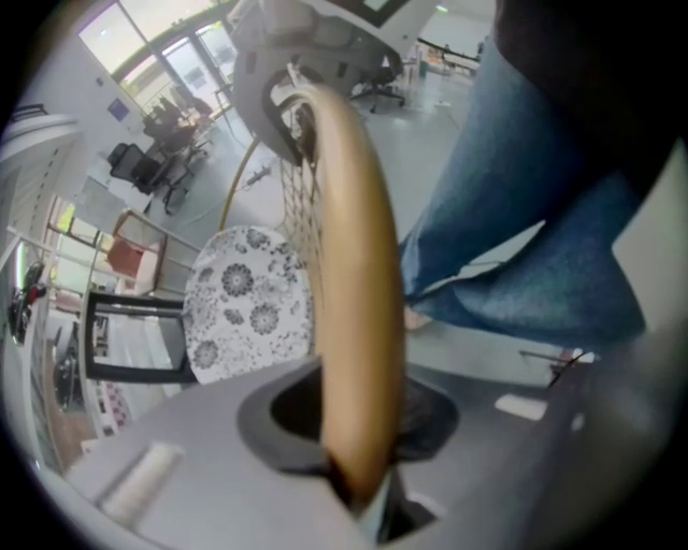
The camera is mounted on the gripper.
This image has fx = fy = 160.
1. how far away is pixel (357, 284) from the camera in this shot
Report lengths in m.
Pixel (357, 284) sits about 0.077 meters away.
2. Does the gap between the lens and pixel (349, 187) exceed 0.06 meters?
Yes.
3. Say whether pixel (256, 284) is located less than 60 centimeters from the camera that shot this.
Yes.
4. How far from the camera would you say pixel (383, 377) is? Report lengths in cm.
The camera is 7.3 centimeters from pixel (383, 377).
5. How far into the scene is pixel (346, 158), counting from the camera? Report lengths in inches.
It's 3.1 inches away.
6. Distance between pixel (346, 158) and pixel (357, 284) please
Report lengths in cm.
Around 7.0 centimeters, point to point.
